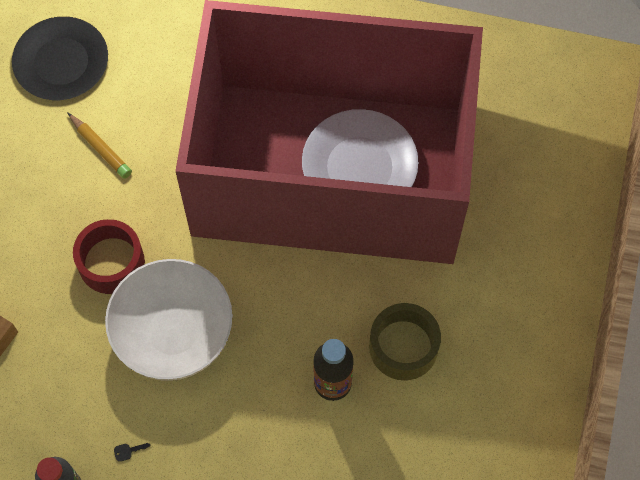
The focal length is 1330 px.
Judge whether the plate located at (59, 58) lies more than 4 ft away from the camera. yes
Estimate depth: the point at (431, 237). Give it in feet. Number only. 6.0
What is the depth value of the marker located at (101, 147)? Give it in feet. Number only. 6.4
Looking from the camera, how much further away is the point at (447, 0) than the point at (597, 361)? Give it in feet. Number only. 4.1
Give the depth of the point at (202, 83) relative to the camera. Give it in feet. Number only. 5.9
